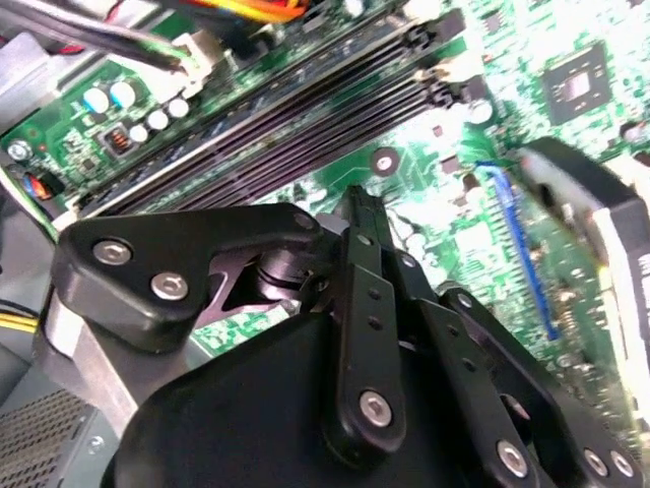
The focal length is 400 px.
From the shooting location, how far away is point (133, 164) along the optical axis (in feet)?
0.505

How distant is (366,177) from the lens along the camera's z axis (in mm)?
161

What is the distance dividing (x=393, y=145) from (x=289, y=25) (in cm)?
5.6

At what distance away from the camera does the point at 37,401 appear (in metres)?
0.187

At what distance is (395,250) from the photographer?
12.8cm

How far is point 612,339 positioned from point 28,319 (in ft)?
0.678

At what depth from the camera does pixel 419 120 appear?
0.488ft

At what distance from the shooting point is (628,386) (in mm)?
123

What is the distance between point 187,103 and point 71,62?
1.95 inches

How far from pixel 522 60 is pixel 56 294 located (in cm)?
15.2

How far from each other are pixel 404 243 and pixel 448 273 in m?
0.030

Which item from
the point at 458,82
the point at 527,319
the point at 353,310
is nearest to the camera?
the point at 353,310

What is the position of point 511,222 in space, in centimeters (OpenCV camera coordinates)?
(7.6, -0.8, 16.3)

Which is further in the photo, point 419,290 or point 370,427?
point 419,290

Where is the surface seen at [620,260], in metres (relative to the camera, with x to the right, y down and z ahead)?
(0.073, 0.005, 0.098)

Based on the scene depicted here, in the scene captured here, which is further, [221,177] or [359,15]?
[221,177]

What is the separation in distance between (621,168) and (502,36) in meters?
0.069

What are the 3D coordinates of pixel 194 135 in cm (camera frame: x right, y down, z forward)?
(-4.5, -3.7, 13.9)

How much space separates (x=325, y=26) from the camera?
0.427 ft

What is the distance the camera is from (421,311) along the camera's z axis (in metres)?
0.098

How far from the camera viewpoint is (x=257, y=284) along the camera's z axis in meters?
0.113

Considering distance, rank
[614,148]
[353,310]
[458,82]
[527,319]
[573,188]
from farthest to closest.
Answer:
[527,319] > [614,148] > [458,82] > [573,188] > [353,310]

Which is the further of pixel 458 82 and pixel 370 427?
pixel 458 82
